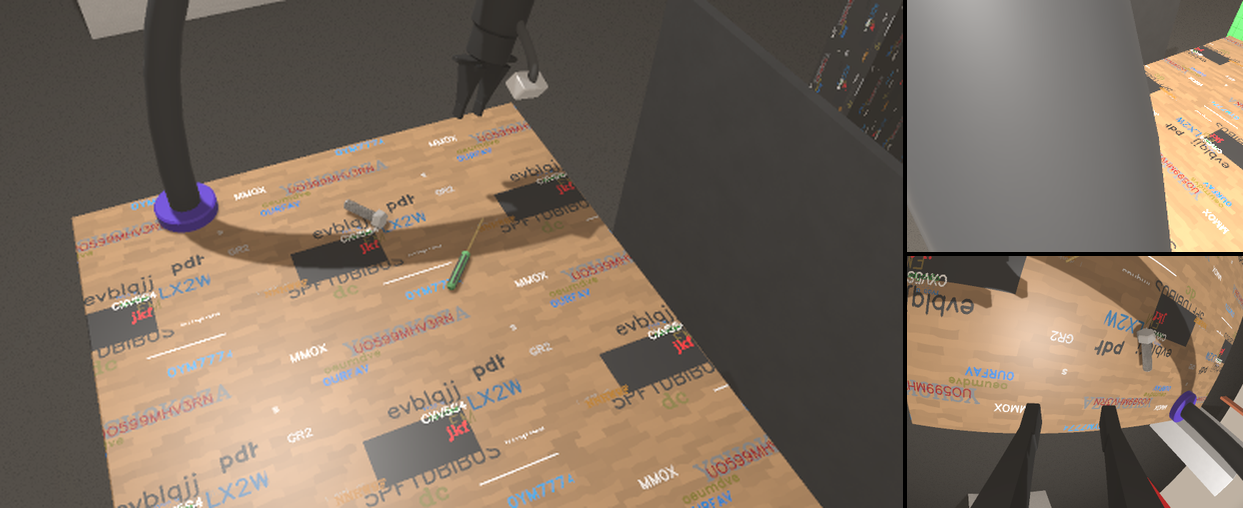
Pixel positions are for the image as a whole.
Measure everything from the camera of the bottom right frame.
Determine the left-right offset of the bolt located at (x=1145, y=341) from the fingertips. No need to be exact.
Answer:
101mm right.
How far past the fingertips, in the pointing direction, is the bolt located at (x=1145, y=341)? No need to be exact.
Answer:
Around 155mm.
